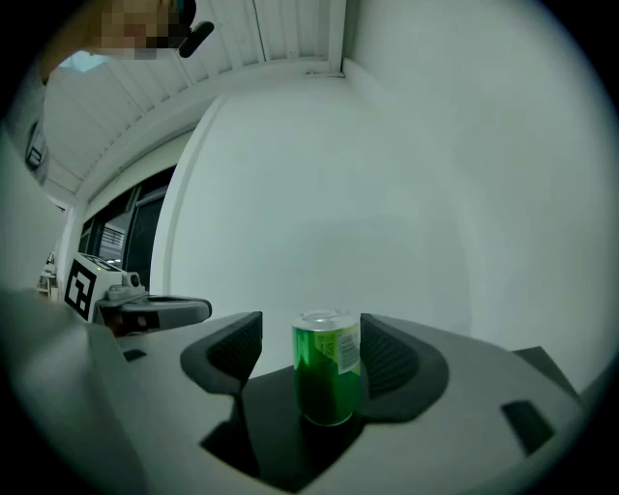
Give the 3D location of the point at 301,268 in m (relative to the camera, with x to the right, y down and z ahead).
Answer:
(-0.024, 0.064, 0.401)

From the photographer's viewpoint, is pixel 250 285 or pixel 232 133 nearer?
pixel 250 285

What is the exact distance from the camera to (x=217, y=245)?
431 millimetres

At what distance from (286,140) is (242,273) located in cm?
54.8

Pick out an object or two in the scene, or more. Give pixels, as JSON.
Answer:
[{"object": "can", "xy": [328, 368]}]

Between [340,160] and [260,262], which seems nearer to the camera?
[260,262]

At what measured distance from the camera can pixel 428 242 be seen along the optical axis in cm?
39.3

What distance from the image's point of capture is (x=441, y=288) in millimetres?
350

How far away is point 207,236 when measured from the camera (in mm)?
441

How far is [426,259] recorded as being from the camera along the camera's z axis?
1.262 feet

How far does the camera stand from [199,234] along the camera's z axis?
44.5 centimetres

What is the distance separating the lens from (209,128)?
24.31 inches

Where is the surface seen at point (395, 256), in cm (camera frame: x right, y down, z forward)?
(25.2, 3.4, 39.4)

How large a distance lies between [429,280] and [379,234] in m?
0.218

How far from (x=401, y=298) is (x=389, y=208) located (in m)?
0.281

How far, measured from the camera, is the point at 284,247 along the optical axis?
418mm

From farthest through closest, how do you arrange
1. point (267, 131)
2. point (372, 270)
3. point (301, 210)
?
point (267, 131)
point (301, 210)
point (372, 270)

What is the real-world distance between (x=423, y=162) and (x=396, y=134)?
0.212m
